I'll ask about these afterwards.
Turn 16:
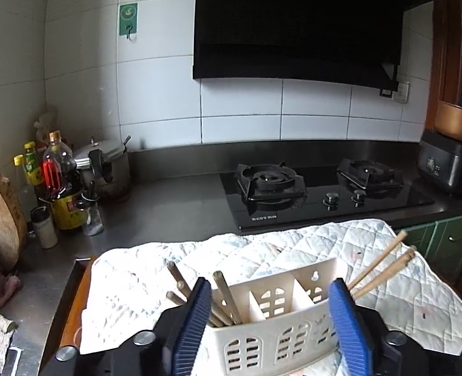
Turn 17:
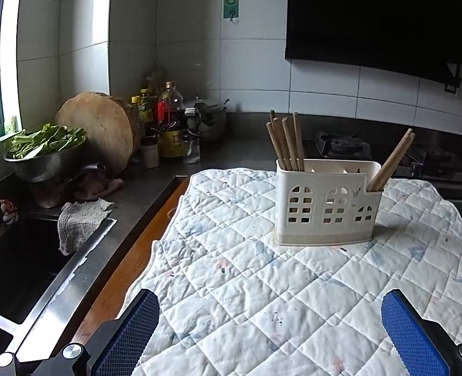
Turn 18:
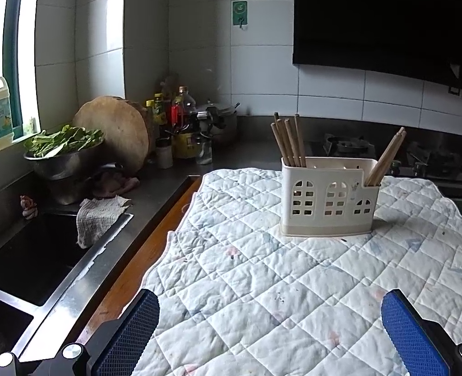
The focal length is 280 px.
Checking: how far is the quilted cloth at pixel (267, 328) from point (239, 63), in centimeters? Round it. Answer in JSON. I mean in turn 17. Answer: {"result_cm": 118}
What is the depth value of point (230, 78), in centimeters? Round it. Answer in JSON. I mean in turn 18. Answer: {"result_cm": 131}
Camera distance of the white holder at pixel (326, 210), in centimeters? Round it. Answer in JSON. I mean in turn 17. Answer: {"result_cm": 45}
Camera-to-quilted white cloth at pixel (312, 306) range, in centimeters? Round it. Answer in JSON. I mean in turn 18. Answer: {"result_cm": 36}
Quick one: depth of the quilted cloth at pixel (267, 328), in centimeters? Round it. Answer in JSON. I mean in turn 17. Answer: {"result_cm": 32}
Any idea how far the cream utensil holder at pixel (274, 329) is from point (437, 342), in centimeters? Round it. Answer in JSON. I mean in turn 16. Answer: {"result_cm": 31}
